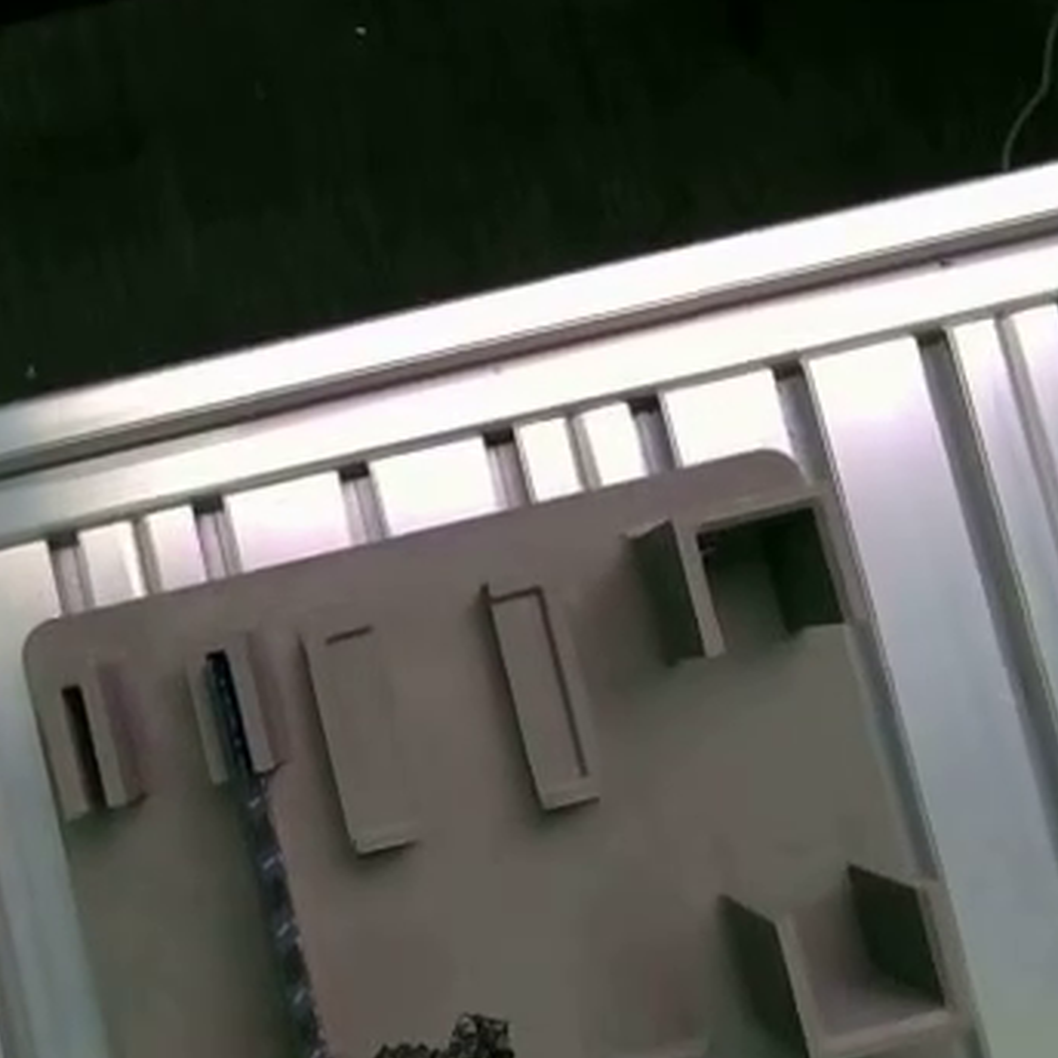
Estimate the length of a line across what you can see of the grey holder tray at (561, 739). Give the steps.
Physical size: about 20.7 cm
Edge pixels: (115, 1033), (909, 846)
Apparent size = sqrt((909 - 115)^2 + (1033 - 846)^2) = 816 px
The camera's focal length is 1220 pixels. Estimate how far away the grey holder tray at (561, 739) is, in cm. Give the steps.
Depth = focal length * physical size / apparent size = 1220 * 20.7 / 816 = 30.9 cm
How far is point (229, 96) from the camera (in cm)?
116.7
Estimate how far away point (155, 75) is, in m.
1.168
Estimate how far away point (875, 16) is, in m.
1.176
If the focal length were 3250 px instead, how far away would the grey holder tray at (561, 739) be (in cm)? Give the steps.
Depth = focal length * physical size / apparent size = 3250 * 20.7 / 816 = 82.4 cm
